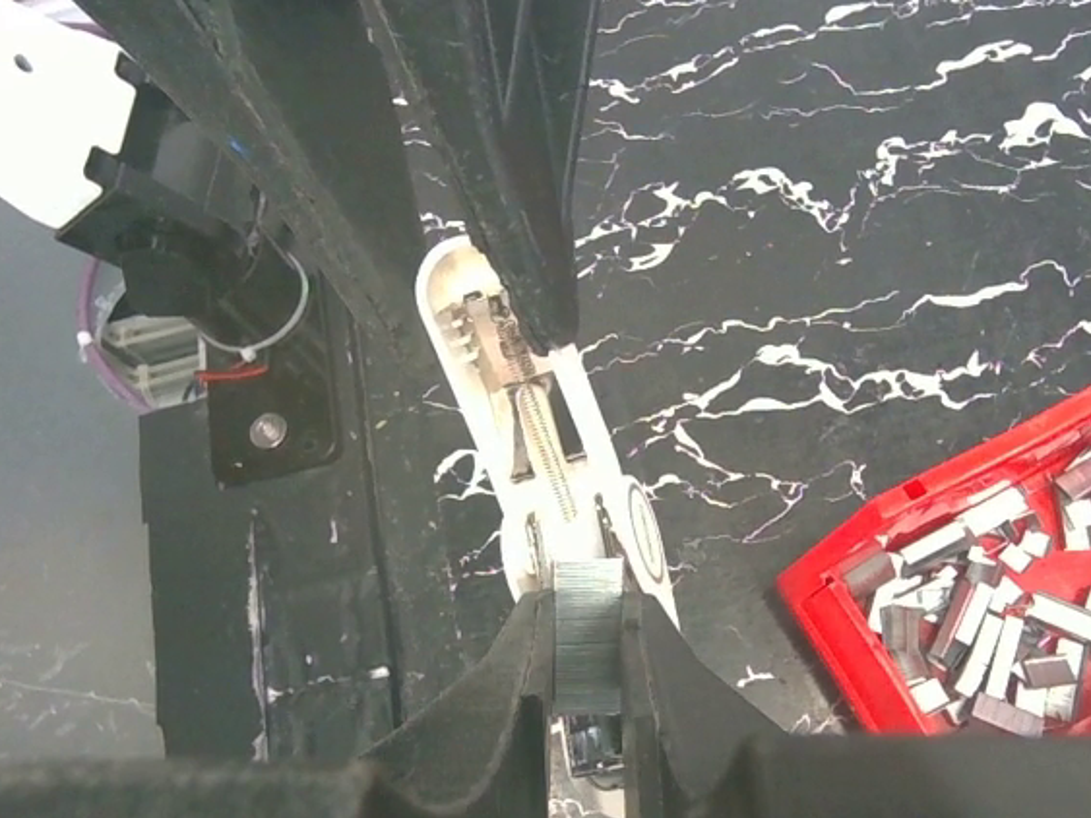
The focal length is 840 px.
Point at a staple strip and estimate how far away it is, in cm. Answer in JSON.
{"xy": [590, 656], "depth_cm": 14.4}
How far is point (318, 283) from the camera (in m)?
0.473
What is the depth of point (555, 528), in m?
0.172
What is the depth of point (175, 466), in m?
0.452
